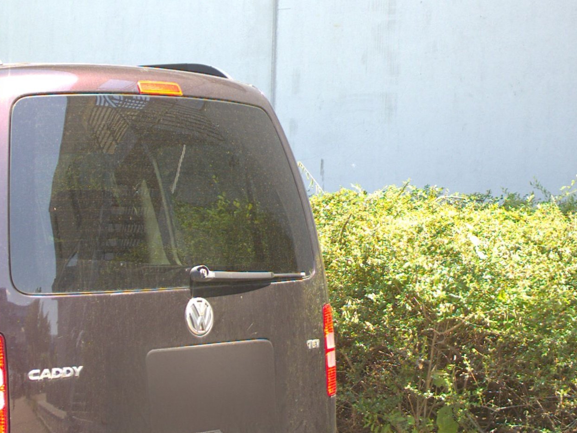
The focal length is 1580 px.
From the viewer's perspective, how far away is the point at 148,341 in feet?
15.1

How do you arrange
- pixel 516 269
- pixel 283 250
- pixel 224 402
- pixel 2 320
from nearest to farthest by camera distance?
pixel 2 320
pixel 224 402
pixel 283 250
pixel 516 269

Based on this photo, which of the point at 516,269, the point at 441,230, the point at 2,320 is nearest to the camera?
the point at 2,320

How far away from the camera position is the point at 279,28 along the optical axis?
32.4 ft

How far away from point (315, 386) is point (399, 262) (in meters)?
1.20

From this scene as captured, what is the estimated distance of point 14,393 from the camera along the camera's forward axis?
426 cm

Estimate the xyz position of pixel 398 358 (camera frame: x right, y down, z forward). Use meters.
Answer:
(0.41, 0.53, 5.93)

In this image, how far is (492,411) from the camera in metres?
6.69

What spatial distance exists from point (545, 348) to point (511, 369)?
0.57ft

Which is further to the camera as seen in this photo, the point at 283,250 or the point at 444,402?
the point at 444,402

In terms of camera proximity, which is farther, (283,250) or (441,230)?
(441,230)

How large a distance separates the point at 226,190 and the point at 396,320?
58.9 inches

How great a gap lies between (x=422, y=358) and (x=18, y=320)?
1982 mm

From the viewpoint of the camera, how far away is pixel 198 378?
15.2ft

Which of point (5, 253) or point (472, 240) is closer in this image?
point (5, 253)

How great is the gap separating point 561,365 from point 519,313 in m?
0.28

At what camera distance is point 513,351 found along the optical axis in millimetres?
5826

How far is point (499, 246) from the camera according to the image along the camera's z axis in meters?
6.14

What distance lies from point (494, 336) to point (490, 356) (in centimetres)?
8

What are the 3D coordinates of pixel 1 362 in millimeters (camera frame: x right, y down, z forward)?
(-778, 394, 4273)

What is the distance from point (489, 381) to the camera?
5.76 m

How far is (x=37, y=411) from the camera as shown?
4.25 m

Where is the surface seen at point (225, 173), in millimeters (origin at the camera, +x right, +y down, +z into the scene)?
(-196, -133, 4899)
